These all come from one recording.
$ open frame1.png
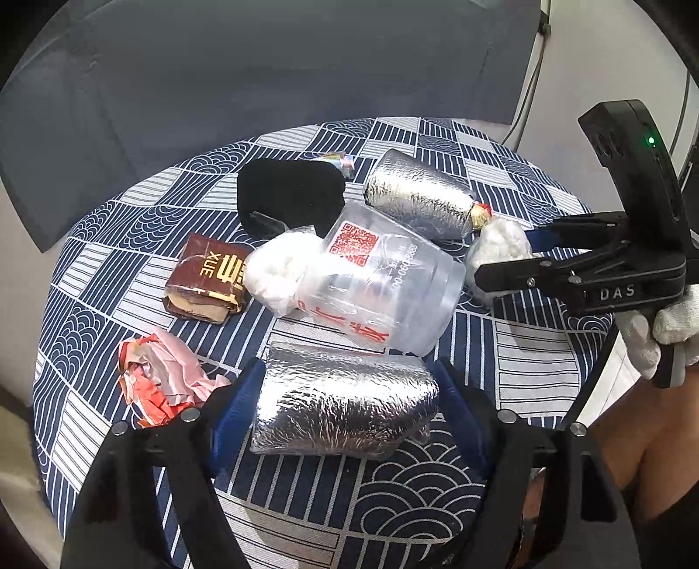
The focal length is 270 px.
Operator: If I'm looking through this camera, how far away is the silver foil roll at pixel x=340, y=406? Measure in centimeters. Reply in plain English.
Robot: The camera is separated from the silver foil roll at pixel x=340, y=406 by 9.3 cm.
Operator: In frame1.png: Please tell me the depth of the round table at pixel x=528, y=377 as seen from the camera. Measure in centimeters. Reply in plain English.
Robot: The depth of the round table at pixel x=528, y=377 is 14.6 cm.
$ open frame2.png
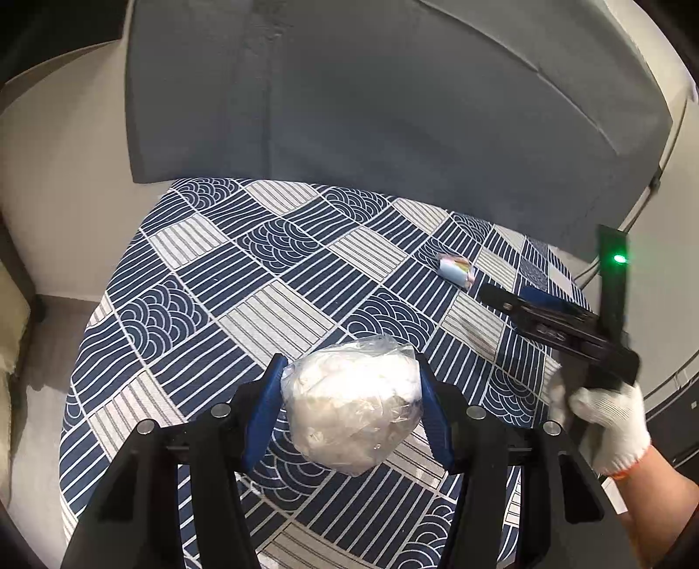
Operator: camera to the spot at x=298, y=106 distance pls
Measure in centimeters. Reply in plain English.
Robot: The distance from the camera to the spot at x=298, y=106 is 27.8 cm.
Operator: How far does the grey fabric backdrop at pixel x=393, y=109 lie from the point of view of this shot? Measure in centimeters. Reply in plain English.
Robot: From the viewpoint of this photo, the grey fabric backdrop at pixel x=393, y=109 is 29.3 cm away.
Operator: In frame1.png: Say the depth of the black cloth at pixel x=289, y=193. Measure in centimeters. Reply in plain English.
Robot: The picture puts the black cloth at pixel x=289, y=193 at a depth of 17.8 cm.
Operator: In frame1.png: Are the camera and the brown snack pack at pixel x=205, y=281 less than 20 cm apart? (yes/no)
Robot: Yes
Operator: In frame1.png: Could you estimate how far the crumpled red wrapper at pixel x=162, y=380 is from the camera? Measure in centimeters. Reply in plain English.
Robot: The camera depth at the crumpled red wrapper at pixel x=162, y=380 is 10.1 cm.
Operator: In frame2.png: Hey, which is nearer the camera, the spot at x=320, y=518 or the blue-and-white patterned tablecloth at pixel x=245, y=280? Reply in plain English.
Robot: The nearer to the camera, of the spot at x=320, y=518 and the blue-and-white patterned tablecloth at pixel x=245, y=280, is the spot at x=320, y=518.
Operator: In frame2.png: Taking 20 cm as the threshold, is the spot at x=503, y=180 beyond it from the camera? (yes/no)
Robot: Yes
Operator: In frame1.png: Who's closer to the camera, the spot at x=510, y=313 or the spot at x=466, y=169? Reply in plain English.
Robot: In the depth comparison of the spot at x=510, y=313 and the spot at x=466, y=169, the closer one is the spot at x=510, y=313.
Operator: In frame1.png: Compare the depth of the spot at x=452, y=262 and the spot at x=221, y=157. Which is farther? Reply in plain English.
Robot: Of the spot at x=452, y=262 and the spot at x=221, y=157, the one sitting further away is the spot at x=221, y=157.
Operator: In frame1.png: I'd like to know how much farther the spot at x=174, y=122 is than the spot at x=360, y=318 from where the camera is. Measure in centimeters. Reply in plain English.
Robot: The offset in depth of the spot at x=174, y=122 relative to the spot at x=360, y=318 is 12.4 cm.
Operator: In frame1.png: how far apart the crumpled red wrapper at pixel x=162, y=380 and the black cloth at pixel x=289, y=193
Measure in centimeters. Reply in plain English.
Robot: The black cloth at pixel x=289, y=193 lies at a distance from the crumpled red wrapper at pixel x=162, y=380 of about 14.4 cm.
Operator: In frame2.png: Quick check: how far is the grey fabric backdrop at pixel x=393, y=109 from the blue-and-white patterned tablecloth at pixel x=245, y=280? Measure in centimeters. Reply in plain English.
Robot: The direct distance between the grey fabric backdrop at pixel x=393, y=109 and the blue-and-white patterned tablecloth at pixel x=245, y=280 works out to 28.2 cm.
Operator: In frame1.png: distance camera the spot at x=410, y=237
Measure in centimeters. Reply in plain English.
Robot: The picture puts the spot at x=410, y=237 at a depth of 13.3 cm.
